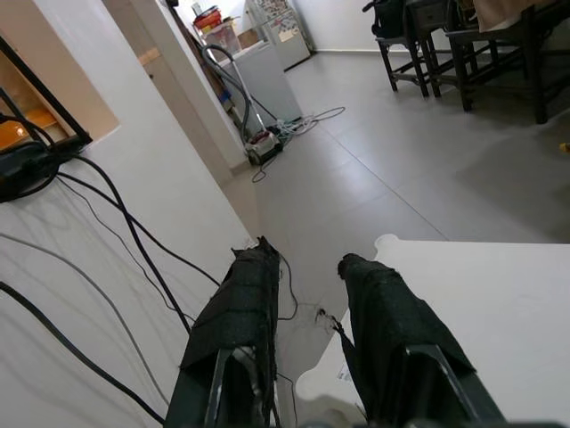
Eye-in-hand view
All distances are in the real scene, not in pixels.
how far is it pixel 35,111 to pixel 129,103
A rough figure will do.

38 cm

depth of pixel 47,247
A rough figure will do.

45 cm

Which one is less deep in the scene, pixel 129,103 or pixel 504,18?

Pixel 129,103

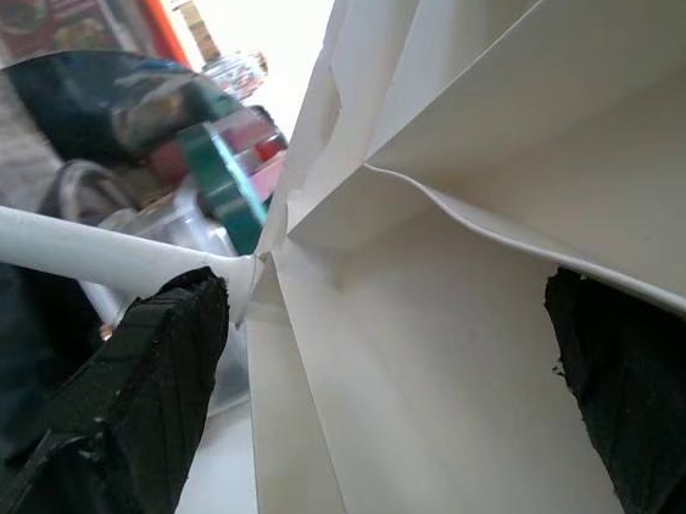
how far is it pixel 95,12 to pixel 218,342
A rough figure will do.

89 cm

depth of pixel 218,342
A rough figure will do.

11 cm

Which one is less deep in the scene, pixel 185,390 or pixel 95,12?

Pixel 185,390

